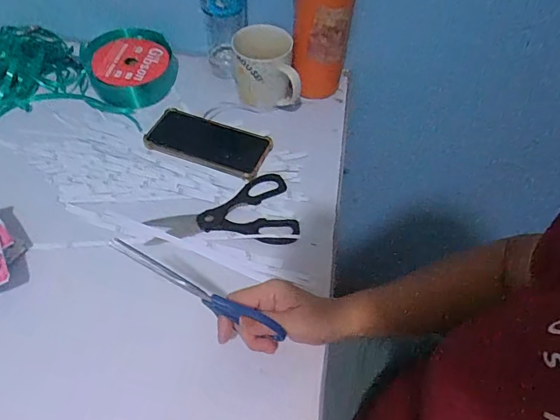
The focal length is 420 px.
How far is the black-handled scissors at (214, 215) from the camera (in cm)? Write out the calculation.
Edges: (148, 226), (285, 180)
Physical span parallel to the image plane ≈ 18.2 cm
Span in pixels = √((285 - 148)² + (226 - 180)²) = 145 px
Distance from the camera = focal length × physical span / span in pixels = 420 × 18.2 / 145 = 52.7 cm
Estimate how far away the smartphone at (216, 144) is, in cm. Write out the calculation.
Edges: (153, 124), (263, 160)
Physical span parallel to the image plane ≈ 16.2 cm
Span in pixels = √((263 - 153)² + (160 - 124)²) = 116 px
Distance from the camera = focal length × physical span / span in pixels = 420 × 16.2 / 116 = 58.7 cm
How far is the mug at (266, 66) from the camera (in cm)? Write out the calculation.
Edges: (265, 23), (265, 109)
Physical span parallel to the image plane ≈ 12.4 cm
Span in pixels = 109 - 23 = 86 px
Distance from the camera = focal length × physical span / span in pixels = 420 × 12.4 / 86 = 60.6 cm
